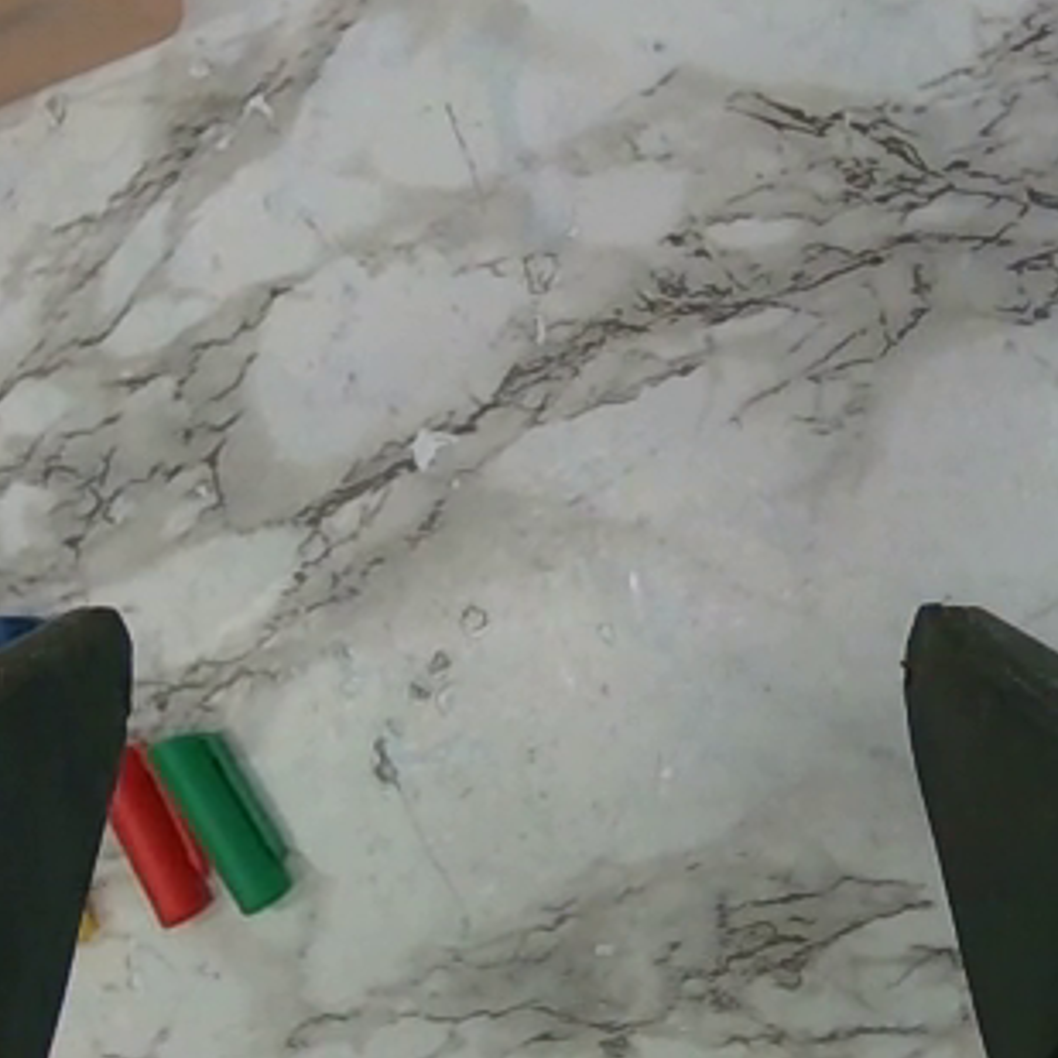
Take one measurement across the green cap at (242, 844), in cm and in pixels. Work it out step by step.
True span ≈ 4.0 cm
Edges: (179, 738), (277, 903)
Span in the image = √((277 − 179)² + (903 − 738)²) = 192 px
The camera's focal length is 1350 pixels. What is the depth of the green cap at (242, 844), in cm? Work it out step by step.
Distance from the camera = focal length × true span / span in the image = 1350 × 4.0 / 192 = 28.1 cm
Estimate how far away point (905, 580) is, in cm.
24.6
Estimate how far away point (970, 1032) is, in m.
0.235
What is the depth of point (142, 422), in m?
0.307
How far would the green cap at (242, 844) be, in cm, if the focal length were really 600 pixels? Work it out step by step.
Distance from the camera = focal length × true span / span in the image = 600 × 4.0 / 192 = 12.5 cm
